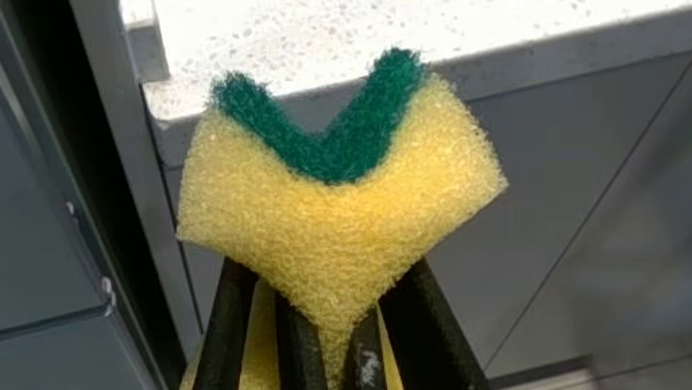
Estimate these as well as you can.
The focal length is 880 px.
Q: Can you tell if the spot at pixel (662, 343) is closer to the camera than the spot at pixel (598, 205)? Write 1 for yes and 0 for no.
A: 0
Q: Could you estimate how far the spot at pixel (111, 22) is from the camera?
A: 36.3 cm
Q: Tell me the distance from the viewpoint to the spot at pixel (673, 386).
A: 113.1 cm
